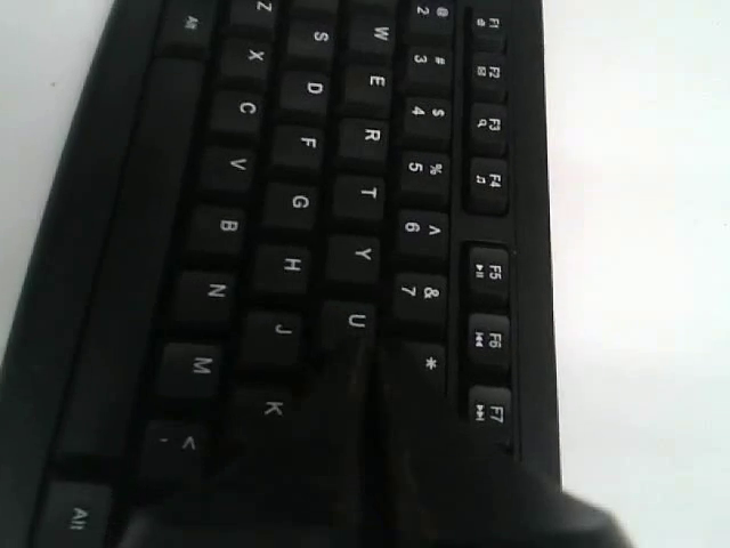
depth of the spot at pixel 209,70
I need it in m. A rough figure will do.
Approximately 0.17 meters.

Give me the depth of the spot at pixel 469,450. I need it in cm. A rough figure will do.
Approximately 7 centimeters.

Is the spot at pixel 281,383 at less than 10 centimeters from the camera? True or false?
False.

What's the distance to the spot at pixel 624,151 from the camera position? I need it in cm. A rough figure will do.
Approximately 19 centimeters.

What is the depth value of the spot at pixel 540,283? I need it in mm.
Approximately 158 millimeters.

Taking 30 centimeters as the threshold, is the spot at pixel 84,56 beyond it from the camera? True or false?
False.

